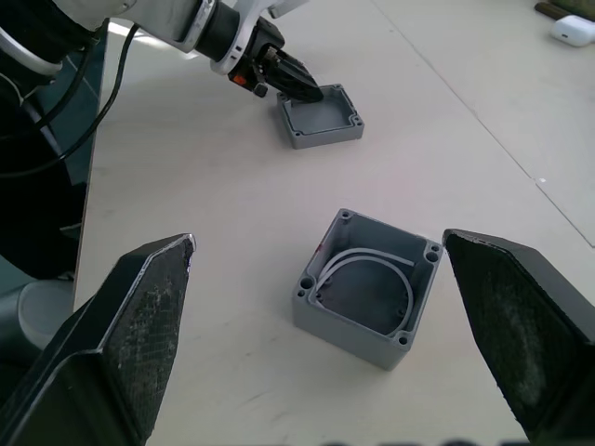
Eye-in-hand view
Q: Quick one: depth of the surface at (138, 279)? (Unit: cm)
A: 7.0 cm
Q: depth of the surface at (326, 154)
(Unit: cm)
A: 36.6 cm
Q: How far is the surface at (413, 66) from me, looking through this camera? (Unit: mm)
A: 461 mm
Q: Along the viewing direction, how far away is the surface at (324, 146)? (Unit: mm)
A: 373 mm
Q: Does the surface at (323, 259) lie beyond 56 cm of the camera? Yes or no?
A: No
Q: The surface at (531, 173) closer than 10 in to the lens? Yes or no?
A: No
